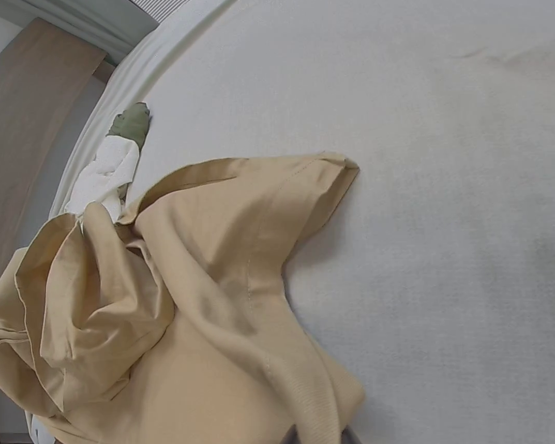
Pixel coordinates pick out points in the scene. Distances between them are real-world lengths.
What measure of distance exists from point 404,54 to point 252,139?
0.126m

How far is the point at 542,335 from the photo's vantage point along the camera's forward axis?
6.4 centimetres

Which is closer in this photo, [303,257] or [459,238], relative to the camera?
[459,238]

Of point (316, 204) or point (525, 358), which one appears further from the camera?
point (316, 204)

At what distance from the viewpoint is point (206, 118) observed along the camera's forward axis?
0.278 meters

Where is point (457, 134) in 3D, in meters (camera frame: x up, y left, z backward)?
(0.049, -0.089, -0.118)

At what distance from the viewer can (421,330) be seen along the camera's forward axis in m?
0.095

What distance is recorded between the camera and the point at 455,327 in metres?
0.087

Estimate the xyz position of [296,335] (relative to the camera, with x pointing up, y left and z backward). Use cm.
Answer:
(-5.0, -0.8, -11.1)

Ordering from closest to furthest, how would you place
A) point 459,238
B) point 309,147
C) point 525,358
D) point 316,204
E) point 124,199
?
1. point 525,358
2. point 459,238
3. point 316,204
4. point 309,147
5. point 124,199

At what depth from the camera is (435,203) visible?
112mm

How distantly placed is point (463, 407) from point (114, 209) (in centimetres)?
37.5

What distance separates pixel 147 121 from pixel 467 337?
1.469ft

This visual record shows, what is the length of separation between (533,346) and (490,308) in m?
0.024

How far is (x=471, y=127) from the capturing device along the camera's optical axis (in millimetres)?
114

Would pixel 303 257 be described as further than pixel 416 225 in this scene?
Yes

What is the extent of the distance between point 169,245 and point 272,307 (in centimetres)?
7.0

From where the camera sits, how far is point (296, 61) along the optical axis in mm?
225

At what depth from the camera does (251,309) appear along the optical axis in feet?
0.417

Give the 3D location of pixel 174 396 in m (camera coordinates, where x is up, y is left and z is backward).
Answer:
(-0.117, 0.077, -0.157)

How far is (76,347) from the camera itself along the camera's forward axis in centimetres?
15.1

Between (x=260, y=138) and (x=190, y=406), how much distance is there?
19.6 cm

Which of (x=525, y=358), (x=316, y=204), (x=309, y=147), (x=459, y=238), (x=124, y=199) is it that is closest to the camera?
(x=525, y=358)
